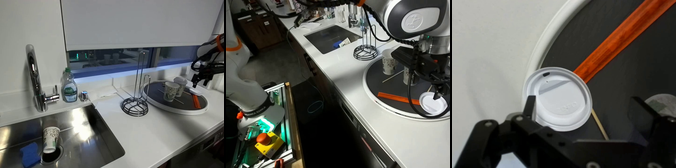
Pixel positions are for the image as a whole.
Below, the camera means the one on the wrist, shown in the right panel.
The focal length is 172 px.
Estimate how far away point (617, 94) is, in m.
0.242
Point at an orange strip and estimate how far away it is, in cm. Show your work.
Position in the image: (615, 42)
Endpoints: (618, 26), (632, 41)
Size in pixels = √((632 - 618)² + (41 - 26)²) = 21 px
True size ≈ 2.6 cm
Depth = focal length · true size / size in pixels = 172 · 2.6 / 21 = 21.3 cm
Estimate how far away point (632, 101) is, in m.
0.152
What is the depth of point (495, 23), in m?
0.235
